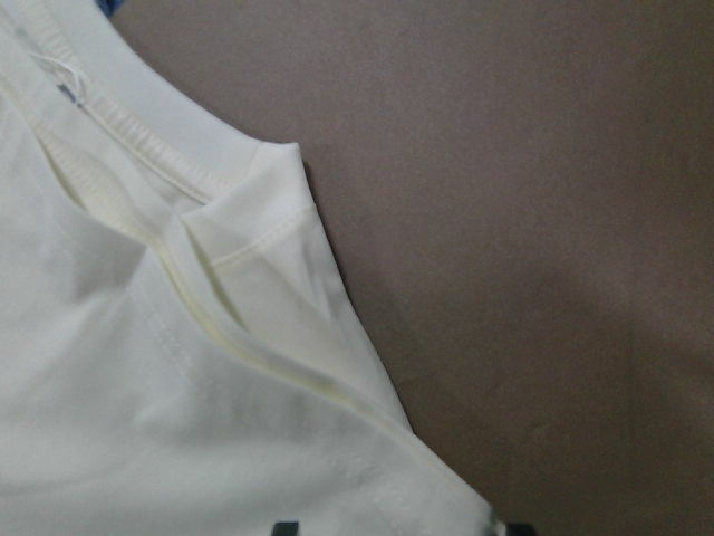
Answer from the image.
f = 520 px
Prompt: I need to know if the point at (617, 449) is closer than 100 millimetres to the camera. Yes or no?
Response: No.

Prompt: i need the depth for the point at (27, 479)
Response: 176 millimetres.

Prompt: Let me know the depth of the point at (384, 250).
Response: 165 millimetres.

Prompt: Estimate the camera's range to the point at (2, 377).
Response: 183 millimetres.

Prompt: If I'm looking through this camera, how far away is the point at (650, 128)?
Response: 154 millimetres.

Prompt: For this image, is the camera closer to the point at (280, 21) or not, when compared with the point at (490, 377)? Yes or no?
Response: No.

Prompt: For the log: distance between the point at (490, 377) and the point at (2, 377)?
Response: 169 millimetres.

